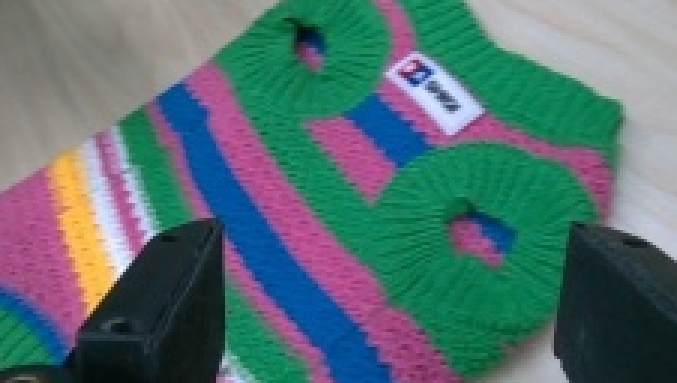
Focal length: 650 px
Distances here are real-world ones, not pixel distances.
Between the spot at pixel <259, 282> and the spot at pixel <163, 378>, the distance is 13.2 cm.
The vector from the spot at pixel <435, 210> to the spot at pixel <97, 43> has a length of 19.0 cm.
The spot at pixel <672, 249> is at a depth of 18.1 cm.
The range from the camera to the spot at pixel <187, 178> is 23.0 cm.
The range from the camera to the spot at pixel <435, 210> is 19.5 cm.
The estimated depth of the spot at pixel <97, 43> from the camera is 30.0 cm.
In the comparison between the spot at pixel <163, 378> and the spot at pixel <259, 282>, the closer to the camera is the spot at pixel <163, 378>.
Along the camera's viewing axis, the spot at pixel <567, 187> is 18.3 cm out.
